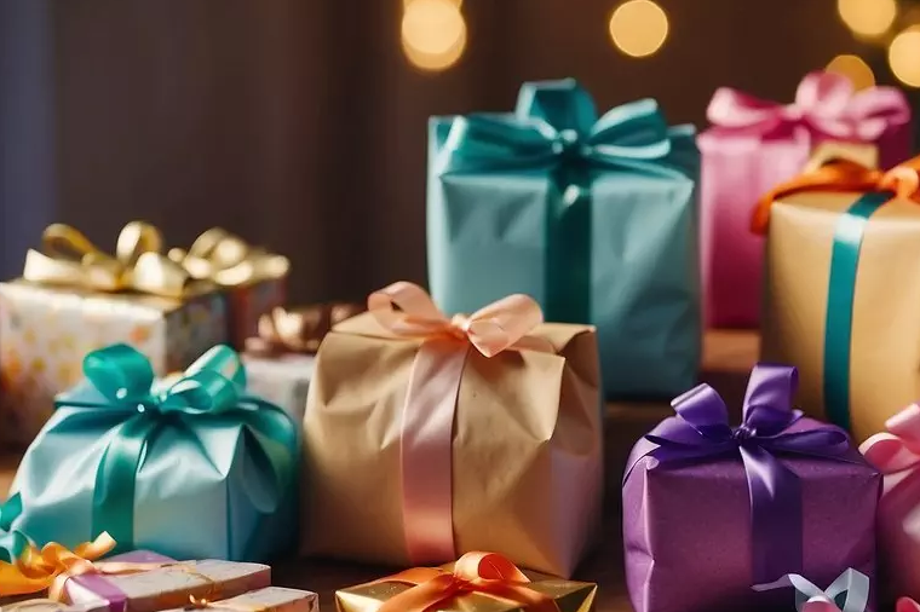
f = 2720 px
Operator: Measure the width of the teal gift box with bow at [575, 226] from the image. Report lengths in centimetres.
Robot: 18.8 cm
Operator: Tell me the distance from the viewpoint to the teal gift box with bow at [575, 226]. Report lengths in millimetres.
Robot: 1852 mm
